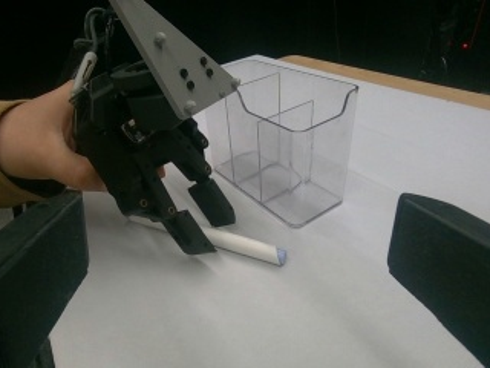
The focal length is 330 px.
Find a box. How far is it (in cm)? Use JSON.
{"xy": [279, 126], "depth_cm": 23.0}
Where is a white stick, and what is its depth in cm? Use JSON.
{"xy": [235, 243], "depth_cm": 24.8}
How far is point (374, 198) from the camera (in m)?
0.290
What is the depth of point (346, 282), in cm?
22.1
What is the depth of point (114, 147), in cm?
20.3
